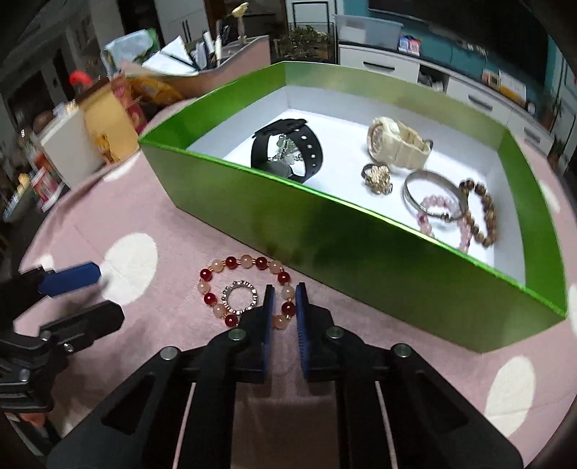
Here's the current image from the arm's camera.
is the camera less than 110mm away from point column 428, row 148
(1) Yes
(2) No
2

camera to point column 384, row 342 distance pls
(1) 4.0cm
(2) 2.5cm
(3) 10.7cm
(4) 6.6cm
3

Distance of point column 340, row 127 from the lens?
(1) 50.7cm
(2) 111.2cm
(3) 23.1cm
3

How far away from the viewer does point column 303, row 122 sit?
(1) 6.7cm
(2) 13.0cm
2

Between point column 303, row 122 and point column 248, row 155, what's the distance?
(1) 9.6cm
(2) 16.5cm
1

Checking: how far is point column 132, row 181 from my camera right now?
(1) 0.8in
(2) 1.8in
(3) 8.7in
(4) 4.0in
3

